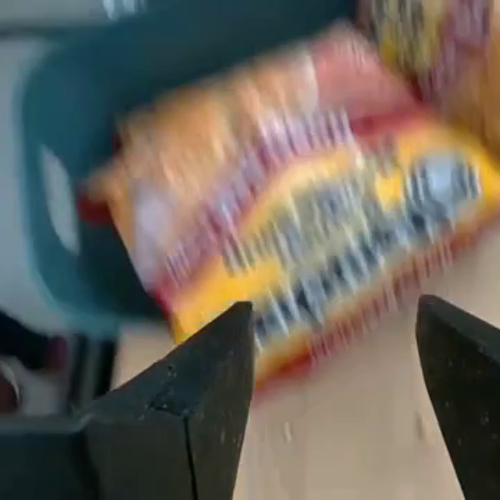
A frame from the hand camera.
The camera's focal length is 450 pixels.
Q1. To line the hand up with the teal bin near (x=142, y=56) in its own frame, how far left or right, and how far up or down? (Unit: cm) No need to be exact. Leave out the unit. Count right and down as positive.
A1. -8, -7

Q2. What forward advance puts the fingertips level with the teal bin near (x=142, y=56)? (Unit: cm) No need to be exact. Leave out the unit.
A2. 15

